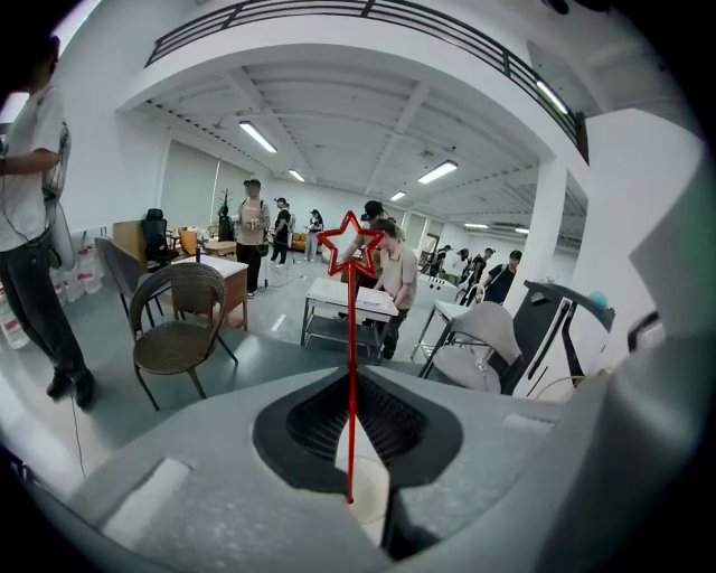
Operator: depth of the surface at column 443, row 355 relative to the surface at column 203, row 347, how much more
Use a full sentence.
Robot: The surface at column 443, row 355 sits deeper in the scene than the surface at column 203, row 347, by 0.32 meters.
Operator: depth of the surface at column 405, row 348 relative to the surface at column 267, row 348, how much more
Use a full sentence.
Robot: The surface at column 405, row 348 sits deeper in the scene than the surface at column 267, row 348, by 0.94 meters.
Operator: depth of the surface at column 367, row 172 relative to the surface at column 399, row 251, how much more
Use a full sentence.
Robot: The surface at column 367, row 172 sits deeper in the scene than the surface at column 399, row 251, by 2.63 meters.
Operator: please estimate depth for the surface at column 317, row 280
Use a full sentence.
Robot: The surface at column 317, row 280 sits 1.49 meters from the camera.
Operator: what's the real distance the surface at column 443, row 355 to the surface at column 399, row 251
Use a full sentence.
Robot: As the crow flies, the surface at column 443, row 355 to the surface at column 399, row 251 is 0.90 meters.
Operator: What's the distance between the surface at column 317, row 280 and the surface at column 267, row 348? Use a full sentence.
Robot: The distance separating the surface at column 317, row 280 and the surface at column 267, row 348 is roughly 0.71 meters.
